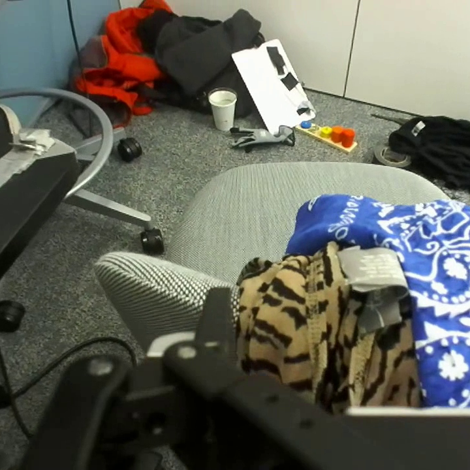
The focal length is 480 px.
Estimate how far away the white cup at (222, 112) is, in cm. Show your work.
True size ~ 14.4 cm
Edge pixels: (222, 88), (222, 130)
Apparent size = 130 - 88 = 42 px
Depth = focal length * true size / apparent size = 480 * 14.4 / 42 = 164.6 cm
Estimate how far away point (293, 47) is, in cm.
169.9
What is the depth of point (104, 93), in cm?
162.7
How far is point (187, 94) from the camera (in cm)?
165.6
